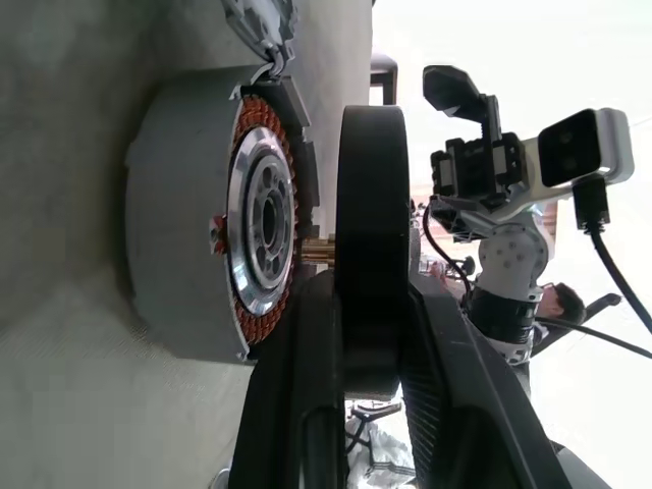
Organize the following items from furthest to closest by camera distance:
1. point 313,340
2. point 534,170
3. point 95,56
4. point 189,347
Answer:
point 534,170 → point 189,347 → point 95,56 → point 313,340

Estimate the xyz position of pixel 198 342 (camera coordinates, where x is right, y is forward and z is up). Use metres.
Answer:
(-0.041, 0.128, -0.030)

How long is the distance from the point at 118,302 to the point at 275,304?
0.069 m

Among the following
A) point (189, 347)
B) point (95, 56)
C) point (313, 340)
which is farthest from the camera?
point (189, 347)

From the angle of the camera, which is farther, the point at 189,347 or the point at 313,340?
the point at 189,347

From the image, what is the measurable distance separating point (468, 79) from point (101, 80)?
230mm

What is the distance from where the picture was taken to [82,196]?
0.332 feet

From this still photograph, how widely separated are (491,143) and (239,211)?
0.204 meters

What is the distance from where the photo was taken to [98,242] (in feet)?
0.357

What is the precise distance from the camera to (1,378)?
86 millimetres

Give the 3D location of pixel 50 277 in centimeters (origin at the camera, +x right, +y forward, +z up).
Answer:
(-6.6, 9.5, -0.7)

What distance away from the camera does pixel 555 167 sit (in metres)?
0.254

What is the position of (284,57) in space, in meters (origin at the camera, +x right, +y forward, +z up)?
(-0.015, 0.137, 0.066)

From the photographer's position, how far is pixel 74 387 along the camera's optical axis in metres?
0.106

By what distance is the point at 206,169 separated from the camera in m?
0.107

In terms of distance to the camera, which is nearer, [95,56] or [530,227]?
[95,56]

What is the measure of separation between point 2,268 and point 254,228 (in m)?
0.073

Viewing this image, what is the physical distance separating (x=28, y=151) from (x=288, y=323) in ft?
0.227

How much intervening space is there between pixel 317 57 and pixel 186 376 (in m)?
0.280

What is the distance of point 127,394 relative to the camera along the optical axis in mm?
128

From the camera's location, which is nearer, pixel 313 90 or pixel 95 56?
pixel 95 56

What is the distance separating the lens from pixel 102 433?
11.8 cm

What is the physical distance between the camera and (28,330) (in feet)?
0.299
